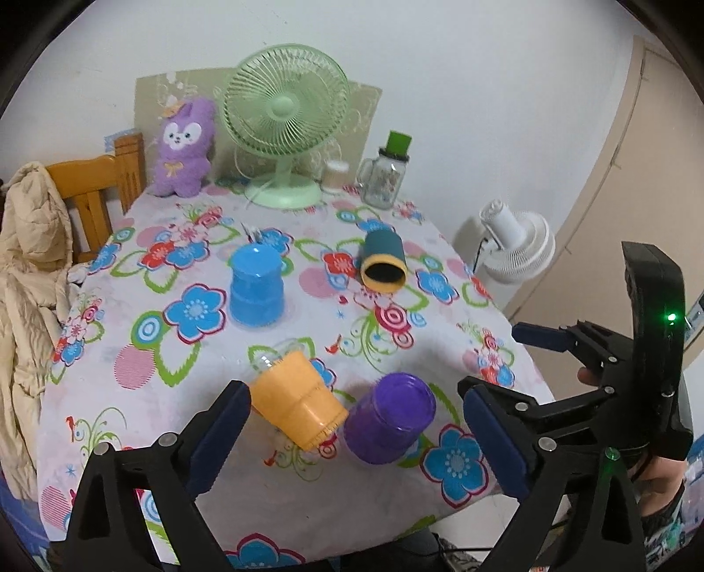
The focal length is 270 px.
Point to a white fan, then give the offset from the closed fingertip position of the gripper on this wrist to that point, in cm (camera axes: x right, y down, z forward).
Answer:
(515, 242), offset (51.3, -24.2, 61.0)

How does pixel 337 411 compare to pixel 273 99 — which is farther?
pixel 273 99

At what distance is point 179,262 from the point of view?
13.30 inches

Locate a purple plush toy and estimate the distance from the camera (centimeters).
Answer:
(182, 147), 39.4 centimeters

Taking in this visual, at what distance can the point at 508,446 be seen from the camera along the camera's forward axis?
0.234ft

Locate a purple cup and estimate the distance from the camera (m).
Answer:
[390,422], 0.180 m

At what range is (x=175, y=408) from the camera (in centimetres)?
20.8

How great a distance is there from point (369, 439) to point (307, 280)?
24.3 centimetres

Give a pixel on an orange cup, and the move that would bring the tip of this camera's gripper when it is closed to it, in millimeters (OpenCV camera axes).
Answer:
(295, 403), offset (-45, 38, 64)

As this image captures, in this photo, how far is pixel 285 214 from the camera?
19.27 inches

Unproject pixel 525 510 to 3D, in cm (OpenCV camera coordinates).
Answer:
(4.1, 4.9, 4.2)

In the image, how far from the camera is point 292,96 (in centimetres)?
31.2

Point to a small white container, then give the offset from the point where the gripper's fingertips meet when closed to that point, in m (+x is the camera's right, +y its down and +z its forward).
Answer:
(335,175), offset (-0.045, -0.343, 0.450)

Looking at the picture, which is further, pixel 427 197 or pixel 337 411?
pixel 427 197

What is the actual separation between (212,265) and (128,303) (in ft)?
0.451

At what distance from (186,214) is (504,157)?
3.083 ft

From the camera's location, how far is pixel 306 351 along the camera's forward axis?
0.297 m

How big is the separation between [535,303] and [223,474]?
4.748 feet

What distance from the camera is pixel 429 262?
1.627 ft

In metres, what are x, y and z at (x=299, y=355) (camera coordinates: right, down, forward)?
(-0.045, 0.040, 0.219)

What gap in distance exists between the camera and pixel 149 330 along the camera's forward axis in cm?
25.2

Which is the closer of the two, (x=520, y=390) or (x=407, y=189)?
(x=520, y=390)

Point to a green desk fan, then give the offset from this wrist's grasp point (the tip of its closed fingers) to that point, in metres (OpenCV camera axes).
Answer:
[286,128], offset (-0.110, -0.325, 0.229)
